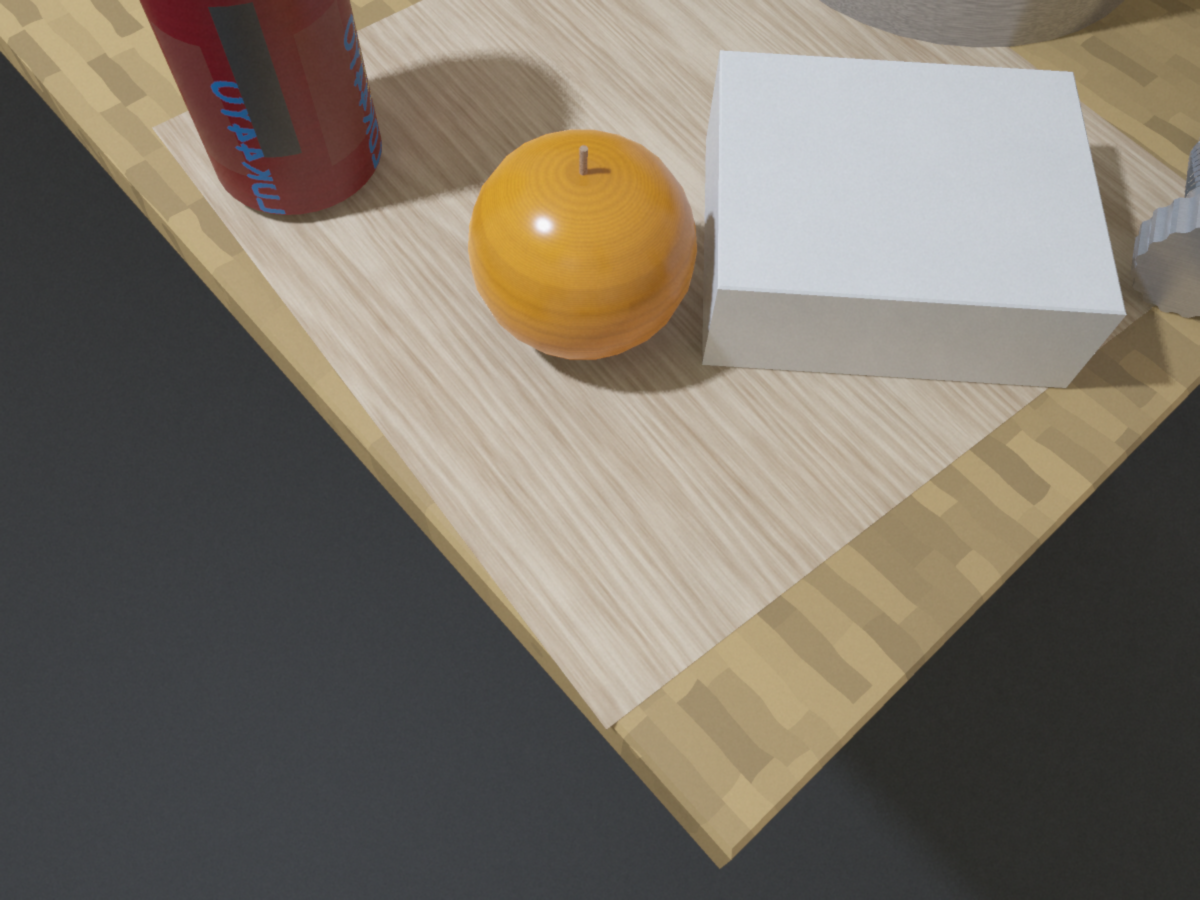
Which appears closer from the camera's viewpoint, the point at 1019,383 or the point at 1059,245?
the point at 1059,245

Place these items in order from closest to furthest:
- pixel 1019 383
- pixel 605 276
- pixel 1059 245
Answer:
pixel 605 276
pixel 1059 245
pixel 1019 383

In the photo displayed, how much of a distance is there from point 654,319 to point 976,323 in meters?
0.107

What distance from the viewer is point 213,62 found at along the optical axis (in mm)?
325

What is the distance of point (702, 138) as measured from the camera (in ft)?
1.379

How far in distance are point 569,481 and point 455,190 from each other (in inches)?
5.38

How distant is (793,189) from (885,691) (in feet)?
0.552

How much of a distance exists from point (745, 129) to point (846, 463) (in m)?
0.123

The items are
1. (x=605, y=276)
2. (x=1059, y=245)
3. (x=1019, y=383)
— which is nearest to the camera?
(x=605, y=276)

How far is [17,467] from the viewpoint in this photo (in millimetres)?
1075

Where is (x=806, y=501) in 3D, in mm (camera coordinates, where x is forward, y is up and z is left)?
(344, -17, -70)

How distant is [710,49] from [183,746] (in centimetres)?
80.3

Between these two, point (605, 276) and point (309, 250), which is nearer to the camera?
point (605, 276)

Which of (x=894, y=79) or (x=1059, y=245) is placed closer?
(x=1059, y=245)

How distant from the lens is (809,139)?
35.8cm

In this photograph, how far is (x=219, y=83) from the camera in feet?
1.093

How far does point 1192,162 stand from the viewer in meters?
0.389

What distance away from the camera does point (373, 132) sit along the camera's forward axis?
39.0 centimetres

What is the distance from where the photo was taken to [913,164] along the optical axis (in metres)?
0.354

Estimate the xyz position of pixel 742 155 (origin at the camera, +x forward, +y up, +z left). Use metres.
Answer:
(0.354, 0.102, -0.050)

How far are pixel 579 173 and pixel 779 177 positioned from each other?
0.250 ft

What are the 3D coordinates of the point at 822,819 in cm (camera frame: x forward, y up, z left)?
(92.9, -33.8, -20.3)

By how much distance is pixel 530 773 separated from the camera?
942mm
